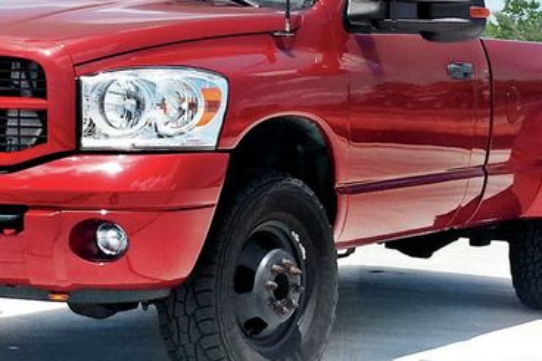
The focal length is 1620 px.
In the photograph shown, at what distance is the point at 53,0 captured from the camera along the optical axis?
6.20 metres

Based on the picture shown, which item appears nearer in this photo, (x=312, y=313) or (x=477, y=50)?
(x=312, y=313)

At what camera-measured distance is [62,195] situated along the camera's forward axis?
16.7 feet

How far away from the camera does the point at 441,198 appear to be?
6.97m

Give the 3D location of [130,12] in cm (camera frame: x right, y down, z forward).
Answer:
(-50, -59, 571)

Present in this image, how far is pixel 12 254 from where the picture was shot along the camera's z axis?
5161 millimetres

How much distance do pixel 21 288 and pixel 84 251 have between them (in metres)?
0.27

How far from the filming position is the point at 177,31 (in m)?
5.46

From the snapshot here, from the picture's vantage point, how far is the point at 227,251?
18.0 ft

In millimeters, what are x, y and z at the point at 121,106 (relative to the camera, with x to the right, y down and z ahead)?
(-481, -237, 5192)

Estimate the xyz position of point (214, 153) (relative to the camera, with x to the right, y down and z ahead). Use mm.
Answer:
(-187, -87, 5349)

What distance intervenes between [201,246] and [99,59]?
2.30 ft

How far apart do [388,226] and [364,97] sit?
0.63 metres

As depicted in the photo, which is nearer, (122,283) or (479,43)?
(122,283)

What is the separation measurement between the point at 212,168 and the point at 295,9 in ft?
3.52

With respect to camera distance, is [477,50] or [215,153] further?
[477,50]

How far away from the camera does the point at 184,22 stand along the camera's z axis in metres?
5.52

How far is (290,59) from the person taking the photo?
230 inches

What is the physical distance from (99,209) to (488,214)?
112 inches

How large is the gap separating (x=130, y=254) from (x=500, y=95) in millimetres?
2736

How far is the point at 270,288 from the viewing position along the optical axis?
5.70 meters
